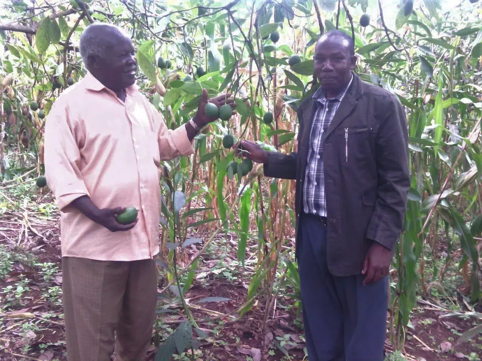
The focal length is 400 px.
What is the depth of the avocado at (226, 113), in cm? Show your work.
Edges: (226, 104), (226, 120)
True size ≈ 6.3 cm
Size in the image = 120 - 104 = 16 px
Distance = focal length * true size / size in the image = 400 * 6.3 / 16 = 157.5 cm
